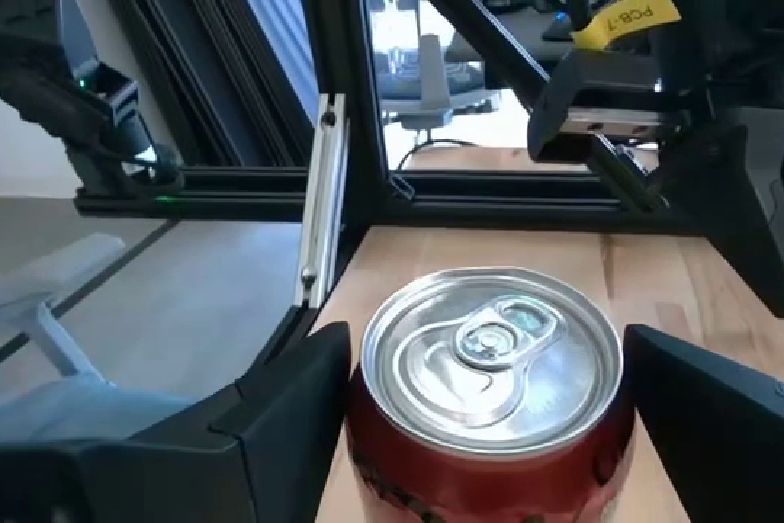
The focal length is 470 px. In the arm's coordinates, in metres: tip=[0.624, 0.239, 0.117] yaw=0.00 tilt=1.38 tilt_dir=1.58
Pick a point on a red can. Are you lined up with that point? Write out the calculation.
Red can: at (490, 416)
Going straight down, the gripper lands at: (501, 344)
Offset right in the image ≈ -0.004 m
Offset up in the image ≈ -0.027 m
Image right, in the arm's axes = (cos(yaw), sin(yaw)) = (cos(0.00), sin(0.00)) = (1.000, 0.000)
Image up, in the arm's axes = (-sin(yaw), cos(yaw)) = (0.000, 1.000)
Move = offset right × image right + offset up × image up = -0.004 × (1.000, 0.000) + (-0.027) × (0.000, 1.000) = (-0.004, -0.027) m
Goal = tip + move = (0.624, 0.239) + (-0.004, -0.027) = (0.620, 0.212) m
Distance to move = √((-0.004)² + (-0.027)²) = 0.027 m
Lined up (within 0.02 m)? 0.027 ≥ 0.02, so no
